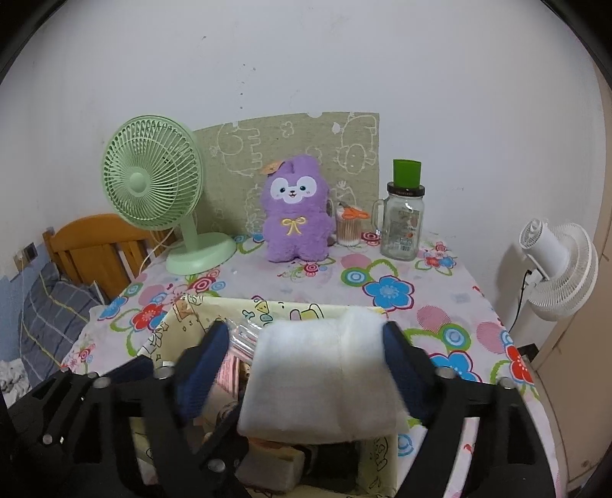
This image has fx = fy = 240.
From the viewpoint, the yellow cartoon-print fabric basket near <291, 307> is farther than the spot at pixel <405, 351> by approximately 11 cm.
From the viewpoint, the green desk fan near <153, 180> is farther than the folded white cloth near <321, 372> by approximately 20 cm.
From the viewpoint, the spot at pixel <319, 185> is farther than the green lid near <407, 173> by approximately 9 cm.
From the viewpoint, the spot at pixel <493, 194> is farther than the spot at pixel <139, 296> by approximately 7 cm.
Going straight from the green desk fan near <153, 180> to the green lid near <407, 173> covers 42 cm.
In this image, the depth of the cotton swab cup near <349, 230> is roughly 48 cm.
